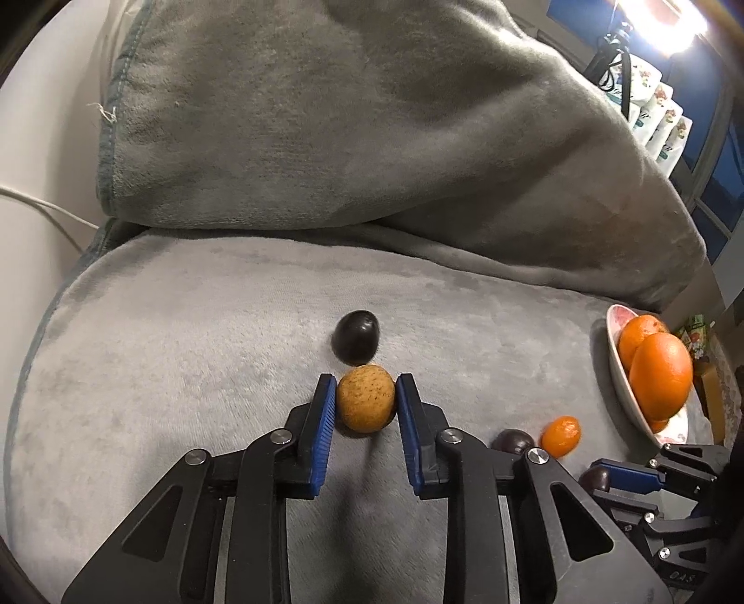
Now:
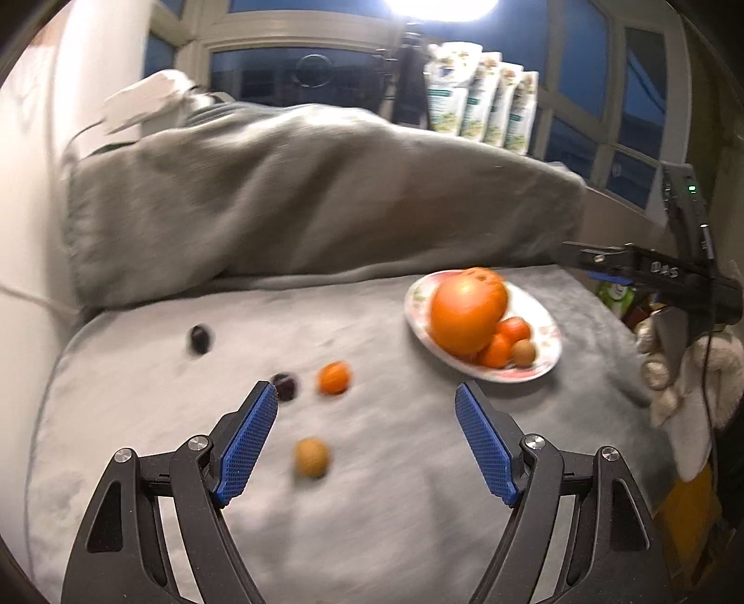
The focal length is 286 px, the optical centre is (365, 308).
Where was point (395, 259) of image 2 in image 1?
[570, 269]
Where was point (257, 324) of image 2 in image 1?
[447, 326]
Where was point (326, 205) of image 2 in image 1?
[552, 182]
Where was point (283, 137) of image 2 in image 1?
[548, 72]
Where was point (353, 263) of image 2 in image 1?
[537, 261]
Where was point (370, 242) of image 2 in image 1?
[567, 244]
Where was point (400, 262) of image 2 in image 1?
[571, 274]
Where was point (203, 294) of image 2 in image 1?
[340, 244]
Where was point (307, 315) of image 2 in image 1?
[506, 325]
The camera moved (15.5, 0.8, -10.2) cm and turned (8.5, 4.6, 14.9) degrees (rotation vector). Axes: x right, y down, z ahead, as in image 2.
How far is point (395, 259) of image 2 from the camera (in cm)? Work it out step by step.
In image 1: (570, 269)
Lens distortion: too large to triangulate
Estimated depth ≈ 38.9 cm
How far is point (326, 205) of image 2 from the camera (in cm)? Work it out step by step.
In image 1: (552, 182)
Lens distortion: too large to triangulate
Estimated depth ≈ 30.9 cm
